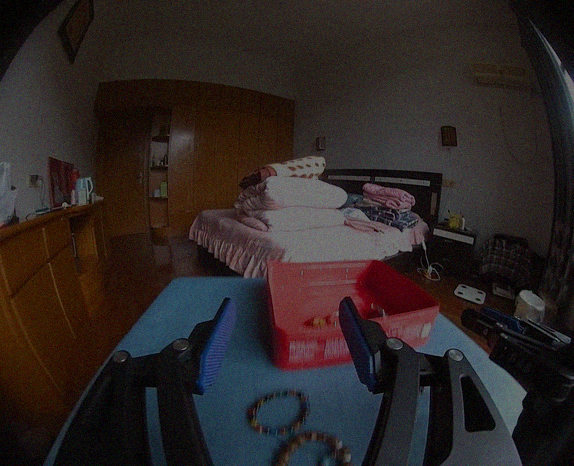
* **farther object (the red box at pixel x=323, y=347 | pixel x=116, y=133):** Pixel x=116, y=133
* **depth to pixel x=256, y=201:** 4.3 ft
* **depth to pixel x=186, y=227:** 10.5 ft
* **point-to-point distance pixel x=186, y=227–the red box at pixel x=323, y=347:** 11.2 ft
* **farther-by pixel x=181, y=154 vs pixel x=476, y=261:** 4.0 ft
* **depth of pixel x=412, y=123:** 7.0 ft
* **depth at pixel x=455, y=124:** 5.5 ft
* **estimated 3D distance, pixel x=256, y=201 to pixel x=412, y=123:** 7.6 ft
